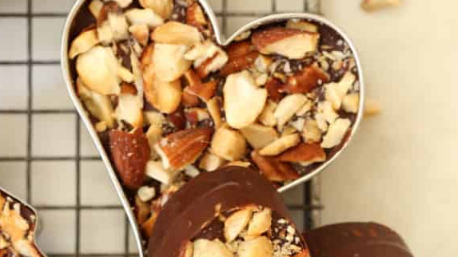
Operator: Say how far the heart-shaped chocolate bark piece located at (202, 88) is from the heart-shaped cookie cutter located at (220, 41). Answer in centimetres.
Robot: It's about 1.3 cm.
